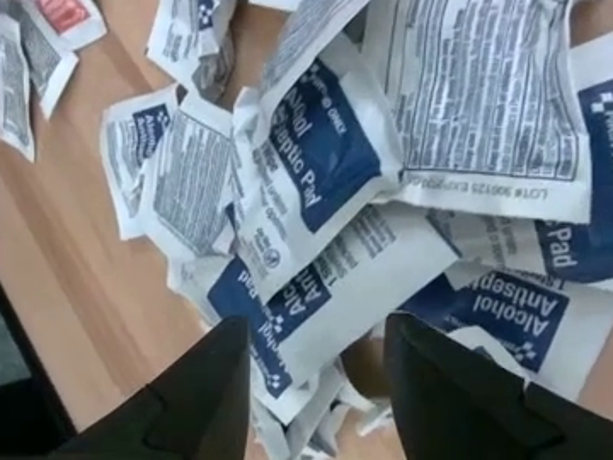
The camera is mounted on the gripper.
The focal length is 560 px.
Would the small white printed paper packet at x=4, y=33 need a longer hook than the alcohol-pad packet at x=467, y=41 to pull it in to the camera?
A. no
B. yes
B

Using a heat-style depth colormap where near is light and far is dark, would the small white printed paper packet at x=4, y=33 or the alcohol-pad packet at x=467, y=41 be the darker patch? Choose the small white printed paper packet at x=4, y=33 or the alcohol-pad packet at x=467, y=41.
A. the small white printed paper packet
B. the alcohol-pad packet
A

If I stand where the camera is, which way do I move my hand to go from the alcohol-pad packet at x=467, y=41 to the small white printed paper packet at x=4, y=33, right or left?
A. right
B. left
B

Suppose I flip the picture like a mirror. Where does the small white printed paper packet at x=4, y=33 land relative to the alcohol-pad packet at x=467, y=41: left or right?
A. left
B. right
B

